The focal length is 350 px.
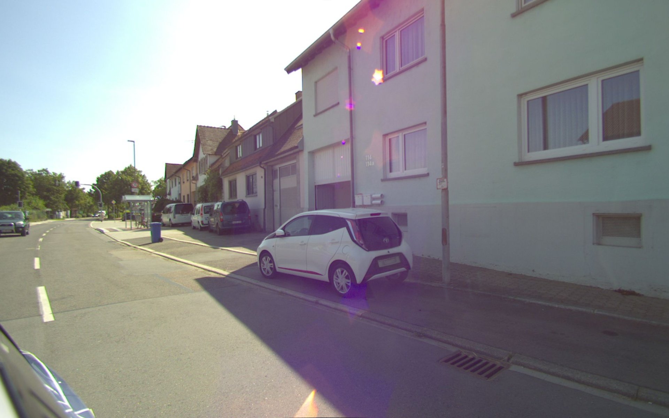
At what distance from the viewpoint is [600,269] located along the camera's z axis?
5657mm

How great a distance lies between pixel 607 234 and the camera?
5.59 metres

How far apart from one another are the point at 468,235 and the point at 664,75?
4.08 metres

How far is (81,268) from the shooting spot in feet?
27.5

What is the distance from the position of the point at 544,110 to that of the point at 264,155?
1383cm

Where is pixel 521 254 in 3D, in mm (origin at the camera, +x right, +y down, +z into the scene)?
(3774, 894, 6841)

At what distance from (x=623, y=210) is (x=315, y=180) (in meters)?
10.6

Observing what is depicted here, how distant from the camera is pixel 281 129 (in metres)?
19.4

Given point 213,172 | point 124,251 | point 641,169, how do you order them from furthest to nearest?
point 213,172
point 124,251
point 641,169

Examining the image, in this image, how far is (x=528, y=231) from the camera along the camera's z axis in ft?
21.9

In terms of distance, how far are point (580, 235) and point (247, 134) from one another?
2069 cm

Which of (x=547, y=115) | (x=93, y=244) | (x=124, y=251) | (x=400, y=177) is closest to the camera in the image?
(x=547, y=115)

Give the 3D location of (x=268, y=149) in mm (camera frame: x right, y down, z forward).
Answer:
(-3117, -2920, 17841)

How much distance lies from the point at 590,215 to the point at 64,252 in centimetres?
1447

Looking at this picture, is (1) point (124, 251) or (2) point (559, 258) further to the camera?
(1) point (124, 251)

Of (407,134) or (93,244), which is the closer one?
(407,134)

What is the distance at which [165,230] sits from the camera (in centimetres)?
2014

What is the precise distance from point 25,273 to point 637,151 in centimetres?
1197

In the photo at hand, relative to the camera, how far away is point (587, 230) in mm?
5863

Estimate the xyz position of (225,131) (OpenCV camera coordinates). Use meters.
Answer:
(-10.28, -7.33, 34.48)

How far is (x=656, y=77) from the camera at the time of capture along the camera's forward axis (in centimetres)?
507

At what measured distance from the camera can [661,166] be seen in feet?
16.6

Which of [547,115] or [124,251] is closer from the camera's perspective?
[547,115]
